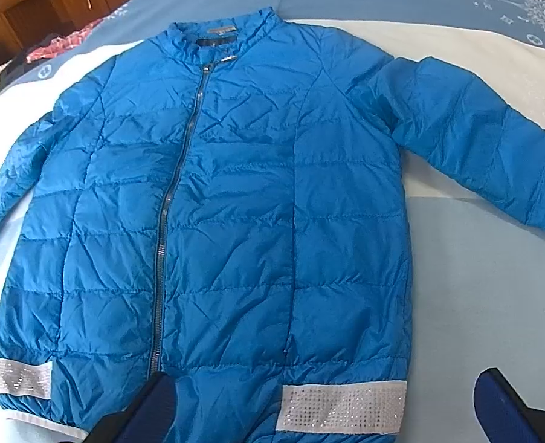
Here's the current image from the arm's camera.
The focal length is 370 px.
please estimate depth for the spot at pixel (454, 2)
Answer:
55.4cm.
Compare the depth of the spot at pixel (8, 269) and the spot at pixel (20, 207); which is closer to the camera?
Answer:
The spot at pixel (8, 269).
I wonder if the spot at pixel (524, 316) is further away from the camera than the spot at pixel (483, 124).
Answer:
No.
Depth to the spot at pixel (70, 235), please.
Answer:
39.0cm.
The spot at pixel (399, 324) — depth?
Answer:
27.9cm.
